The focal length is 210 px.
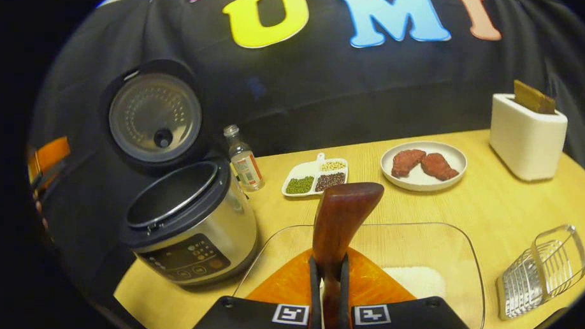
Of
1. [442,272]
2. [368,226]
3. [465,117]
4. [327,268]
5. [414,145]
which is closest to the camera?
[327,268]

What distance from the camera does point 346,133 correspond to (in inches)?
28.42

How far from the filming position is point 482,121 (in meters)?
0.536

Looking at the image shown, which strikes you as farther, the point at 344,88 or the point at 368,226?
the point at 344,88

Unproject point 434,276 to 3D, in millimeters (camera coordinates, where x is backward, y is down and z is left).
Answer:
(-181, 176, -179)

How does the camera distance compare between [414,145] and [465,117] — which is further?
[465,117]

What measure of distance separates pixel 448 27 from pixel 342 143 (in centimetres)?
69.6

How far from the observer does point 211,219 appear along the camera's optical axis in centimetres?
23.1

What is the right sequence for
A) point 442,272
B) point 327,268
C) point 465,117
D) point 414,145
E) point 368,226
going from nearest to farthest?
point 327,268 < point 442,272 < point 368,226 < point 414,145 < point 465,117

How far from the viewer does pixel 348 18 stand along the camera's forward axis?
0.507 metres

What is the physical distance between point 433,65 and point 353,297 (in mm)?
790

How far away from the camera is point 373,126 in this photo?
68.5 cm

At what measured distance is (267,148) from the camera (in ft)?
2.710

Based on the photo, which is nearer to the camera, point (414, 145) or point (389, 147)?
point (414, 145)

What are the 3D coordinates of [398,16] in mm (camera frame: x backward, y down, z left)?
(-449, -600, -331)

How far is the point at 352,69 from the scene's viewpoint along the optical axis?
0.602 metres

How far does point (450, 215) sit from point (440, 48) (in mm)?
664

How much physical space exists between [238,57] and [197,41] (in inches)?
9.97

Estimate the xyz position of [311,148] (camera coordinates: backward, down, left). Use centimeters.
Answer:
(-78.4, -7.1, -7.2)

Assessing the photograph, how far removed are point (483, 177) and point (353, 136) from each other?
0.490 meters

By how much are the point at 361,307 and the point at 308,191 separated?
419mm

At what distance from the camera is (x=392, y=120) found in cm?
65.3

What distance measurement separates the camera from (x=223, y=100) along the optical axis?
750 millimetres
